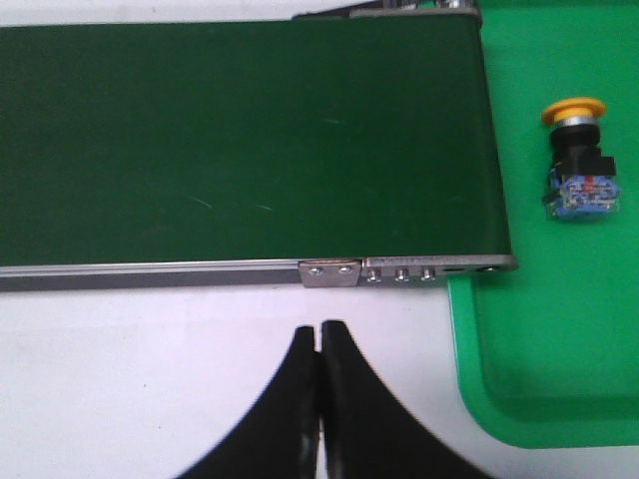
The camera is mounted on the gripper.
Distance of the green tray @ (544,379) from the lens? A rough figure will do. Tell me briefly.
About 302 mm.

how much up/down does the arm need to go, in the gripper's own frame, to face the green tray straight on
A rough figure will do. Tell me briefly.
122 mm down.

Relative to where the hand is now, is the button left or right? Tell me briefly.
Right.

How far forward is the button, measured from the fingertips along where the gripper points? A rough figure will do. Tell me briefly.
205 mm in the pointing direction.

